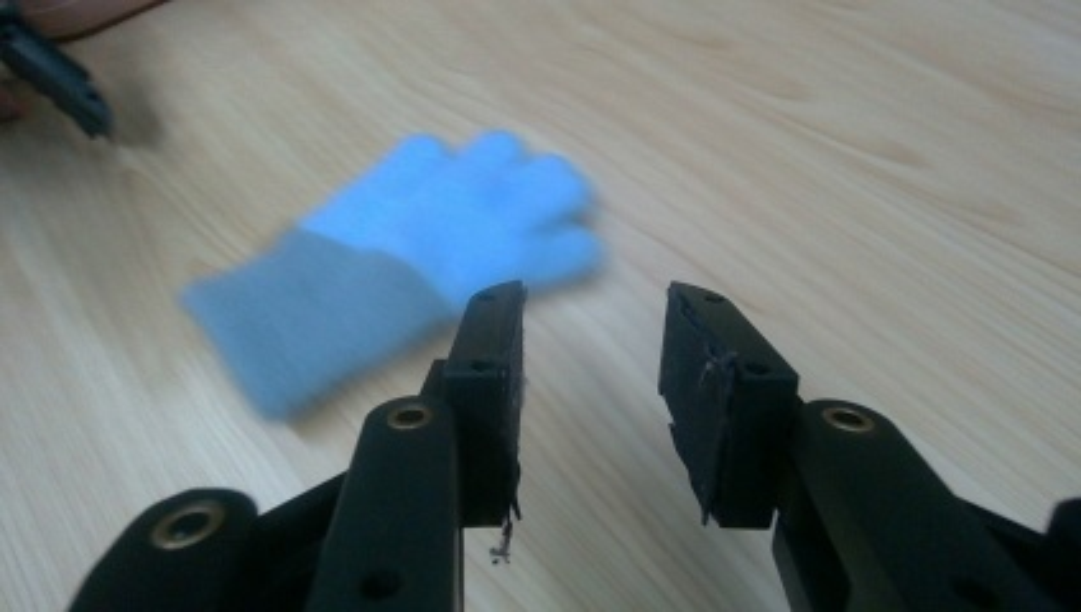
> Does the grey-blue cuff have a width below 4.1 cm?
No.
> What 3D move in camera directions (left/right, up/down, forward/back) takes the grey-blue cuff at 312,312 to the position of the glove at 455,223?
Right 4.0 cm, up 3.0 cm and forward 2.0 cm.
